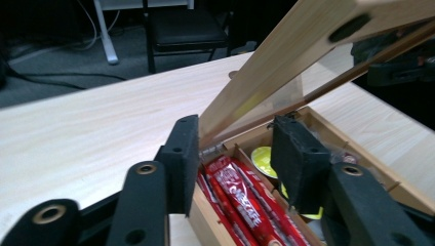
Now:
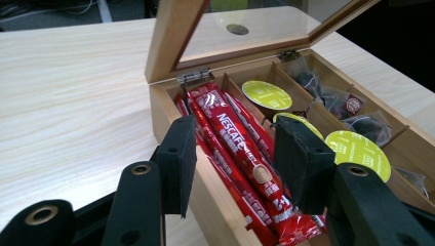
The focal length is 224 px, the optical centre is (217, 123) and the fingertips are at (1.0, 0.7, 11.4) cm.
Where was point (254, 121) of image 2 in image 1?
[265, 193]
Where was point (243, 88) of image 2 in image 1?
[252, 158]
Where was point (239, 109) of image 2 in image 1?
[251, 182]
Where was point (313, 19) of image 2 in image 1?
[310, 80]
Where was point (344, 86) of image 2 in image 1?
[340, 143]
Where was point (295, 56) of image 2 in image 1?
[295, 116]
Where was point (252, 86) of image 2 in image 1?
[260, 154]
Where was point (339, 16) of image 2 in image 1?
[338, 81]
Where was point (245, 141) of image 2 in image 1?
[260, 218]
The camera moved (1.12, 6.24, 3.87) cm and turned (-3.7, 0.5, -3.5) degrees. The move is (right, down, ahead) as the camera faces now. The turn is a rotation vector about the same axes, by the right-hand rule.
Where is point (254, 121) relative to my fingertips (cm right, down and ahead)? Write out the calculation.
In image 1: (265, 193)
Lens distortion: small
With the camera's turn undone = (265, 193) rotated by (3.7, -0.5, 3.5) degrees = (258, 180)
Shift in y = 180 - 121 = 59 px
Pixels from centre = 180 - 123 = 57 px
Depth = (focal length · move down - pixels from centre · move ahead) / shift = (224 · 6.24 - 57 · 3.87) / 59 = (1397.76 - 220.59) / 59 = 1177.17 / 59 = 20.0 cm
Right of the camera = (x - centre x) · depth / focal length = (254 - 217) · 20.0 / 224 = 3.3 cm
Down from the camera = (y - centre y) · depth / focal length = (121 - 123) · 20.0 / 224 = -0.2 cm
From the fingertips = (right, down, depth) - fingertips = (3.3, -0.2, 20.0) - (1.0, 0.7, 11.4) = (2.3, -0.9, 8.6) cm
Between the fingers? no
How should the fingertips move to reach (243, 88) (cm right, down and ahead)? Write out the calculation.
In image 1: (252, 158)
Lens distortion: small
With the camera's turn undone = (252, 158) rotated by (3.7, -0.5, 3.5) degrees = (248, 145)
Shift in y = 145 - 88 = 57 px
Pixels from centre = 145 - 123 = 22 px
Depth = (focal length · move down - pixels from centre · move ahead) / shift = (224 · 6.24 - 22 · 3.87) / 57 = (1397.76 - 85.14) / 57 = 1312.62 / 57 = 23.0 cm
Right of the camera = (x - centre x) · depth / focal length = (243 - 217) · 23.0 / 224 = 2.7 cm
Down from the camera = (y - centre y) · depth / focal length = (88 - 123) · 23.0 / 224 = -3.6 cm
From the fingertips = (right, down, depth) - fingertips = (2.7, -3.6, 23.0) - (1.0, 0.7, 11.4) = (1.7, -4.3, 11.6) cm
Between the fingers? no
